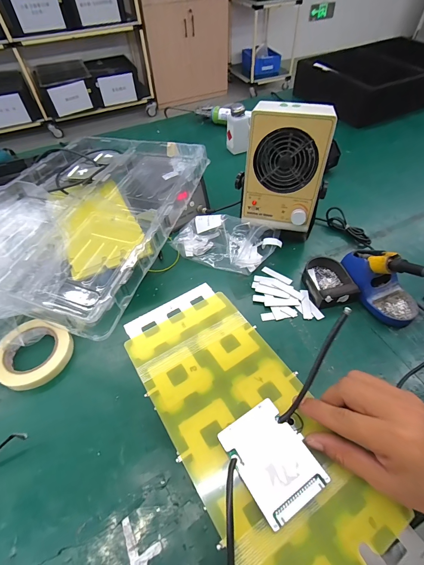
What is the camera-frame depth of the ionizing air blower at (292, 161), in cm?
58.0
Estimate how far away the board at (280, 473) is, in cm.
24.9
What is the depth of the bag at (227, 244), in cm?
60.9
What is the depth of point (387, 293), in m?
0.472
